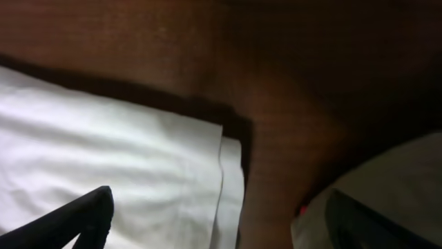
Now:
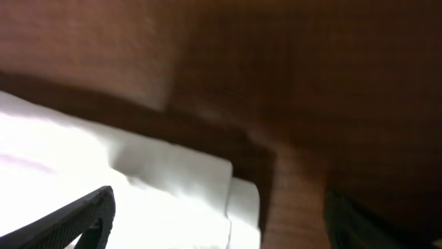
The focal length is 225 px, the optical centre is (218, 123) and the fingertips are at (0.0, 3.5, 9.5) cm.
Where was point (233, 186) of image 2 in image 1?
[224, 143]
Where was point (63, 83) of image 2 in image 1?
[96, 75]
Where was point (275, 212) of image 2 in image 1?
[254, 165]
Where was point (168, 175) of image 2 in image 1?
[178, 136]
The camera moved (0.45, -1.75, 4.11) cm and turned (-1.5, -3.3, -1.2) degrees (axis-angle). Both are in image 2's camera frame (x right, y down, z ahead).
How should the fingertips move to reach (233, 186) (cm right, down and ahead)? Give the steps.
In image 1: (224, 143)
Lens distortion: small
With the camera's turn undone = (224, 143) rotated by (1.5, 3.3, 1.2) degrees = (237, 137)
Disparity in y = 137 - 186 = -49 px
Pixels from centre = 137 - 123 = 14 px
Depth = (focal length * move down - pixels from centre * move ahead) / disparity = (225 * (-1.75) - 14 * 4.11) / (-49) = (-393.75 - 57.54) / (-49) = -451.29 / (-49) = 9.2 cm
Right of the camera = (x - centre x) * depth / focal length = (233 - 218) * 9.2 / 225 = 0.6 cm
Down from the camera = (y - centre y) * depth / focal length = (186 - 123) * 9.2 / 225 = 2.6 cm
From the fingertips = (right, down, depth) - fingertips = (0.6, 2.6, 9.2) - (0.0, 3.5, 9.5) = (0.6, -0.9, -0.3) cm
Between the fingers? yes
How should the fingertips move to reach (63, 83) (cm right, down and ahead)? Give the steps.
In image 1: (96, 75)
Lens distortion: small
With the camera's turn undone = (96, 75) rotated by (1.5, 3.3, 1.2) degrees = (113, 68)
Disparity in x = 113 - 63 = 50 px
Pixels from centre = 113 - 218 = -105 px
Depth = (focal length * move right - pixels from centre * move ahead) / disparity = (225 * 0.45 - (-105) * 4.11) / 50 = (101.25 - (-431.55)) / 50 = 532.8 / 50 = 10.7 cm
Right of the camera = (x - centre x) * depth / focal length = (63 - 218) * 10.7 / 225 = -7.4 cm
Down from the camera = (y - centre y) * depth / focal length = (83 - 123) * 10.7 / 225 = -1.9 cm
From the fingertips = (right, down, depth) - fingertips = (-7.4, -1.9, 10.7) - (0.0, 3.5, 9.5) = (-7.4, -5.4, 1.2) cm
Between the fingers? no
